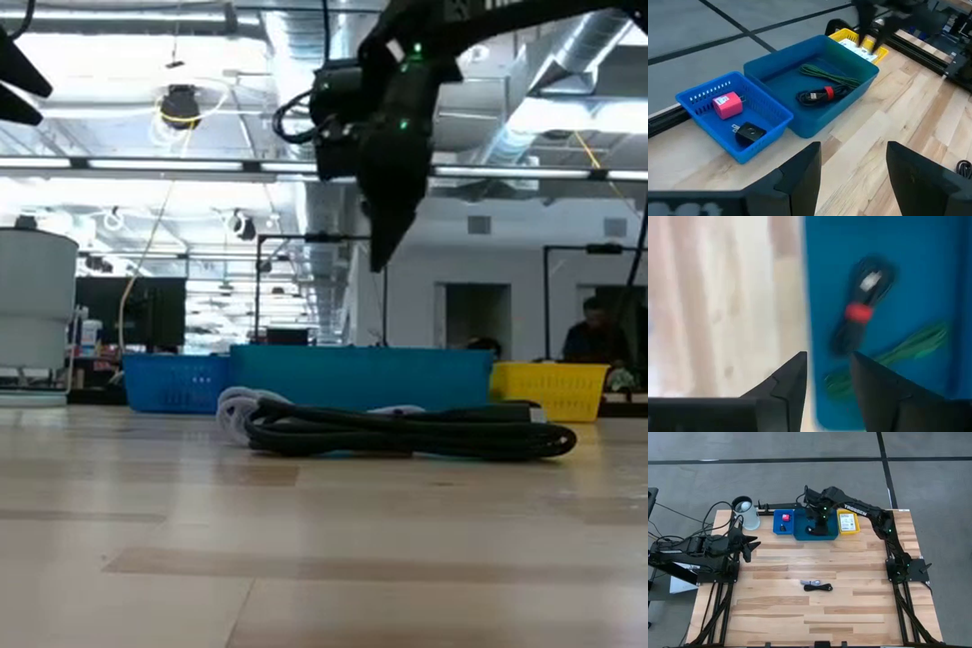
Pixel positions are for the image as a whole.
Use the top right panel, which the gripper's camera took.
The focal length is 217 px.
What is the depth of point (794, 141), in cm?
39.7
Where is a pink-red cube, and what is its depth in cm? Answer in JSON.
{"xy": [727, 105], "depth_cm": 37.0}
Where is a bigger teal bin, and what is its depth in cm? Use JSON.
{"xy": [855, 67], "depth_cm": 54.7}
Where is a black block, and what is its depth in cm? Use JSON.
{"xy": [748, 131], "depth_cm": 34.7}
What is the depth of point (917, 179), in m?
0.075
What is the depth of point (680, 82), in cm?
152.0
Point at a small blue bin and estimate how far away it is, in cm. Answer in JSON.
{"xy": [702, 101], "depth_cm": 36.9}
